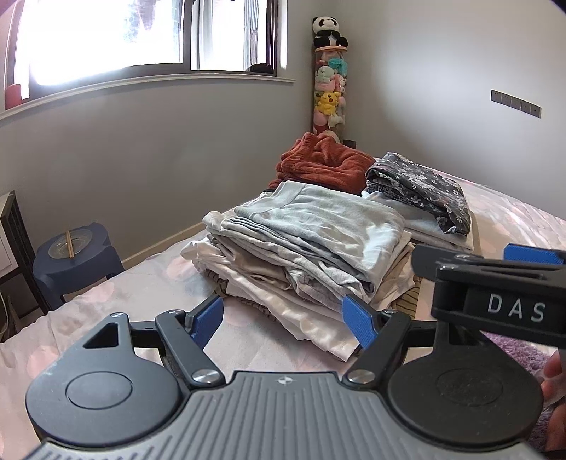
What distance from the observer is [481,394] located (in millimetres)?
43

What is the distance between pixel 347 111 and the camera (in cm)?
205.7

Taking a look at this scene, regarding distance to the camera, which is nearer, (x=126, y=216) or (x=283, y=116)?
(x=126, y=216)

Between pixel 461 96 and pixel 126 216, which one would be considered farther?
pixel 461 96

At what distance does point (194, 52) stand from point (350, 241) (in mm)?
1508

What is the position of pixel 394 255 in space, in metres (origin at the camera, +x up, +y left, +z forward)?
(-0.024, -0.142, 0.322)

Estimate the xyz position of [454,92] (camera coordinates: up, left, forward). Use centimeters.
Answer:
(108.2, -127.9, 145.6)

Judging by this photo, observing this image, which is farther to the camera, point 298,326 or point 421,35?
point 421,35

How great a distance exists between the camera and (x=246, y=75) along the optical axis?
4.644 ft

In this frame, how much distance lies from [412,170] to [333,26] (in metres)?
1.872

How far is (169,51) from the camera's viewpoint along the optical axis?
3.554 feet

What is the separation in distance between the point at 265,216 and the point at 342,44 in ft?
6.890

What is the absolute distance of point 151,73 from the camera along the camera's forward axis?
98.7 centimetres

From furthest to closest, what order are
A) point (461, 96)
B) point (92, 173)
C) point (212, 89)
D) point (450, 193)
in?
1. point (461, 96)
2. point (212, 89)
3. point (92, 173)
4. point (450, 193)

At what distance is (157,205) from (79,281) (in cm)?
82.7

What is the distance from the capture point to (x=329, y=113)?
6.411 ft

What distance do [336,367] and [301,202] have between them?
23.7 centimetres

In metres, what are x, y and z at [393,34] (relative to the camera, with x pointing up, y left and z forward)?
(1.609, -0.872, 1.505)

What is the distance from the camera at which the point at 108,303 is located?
0.329 metres

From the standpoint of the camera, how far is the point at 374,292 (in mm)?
254

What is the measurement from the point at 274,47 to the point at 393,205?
70.23 inches

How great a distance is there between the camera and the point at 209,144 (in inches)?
54.48

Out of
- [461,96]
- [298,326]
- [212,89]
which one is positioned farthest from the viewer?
[461,96]
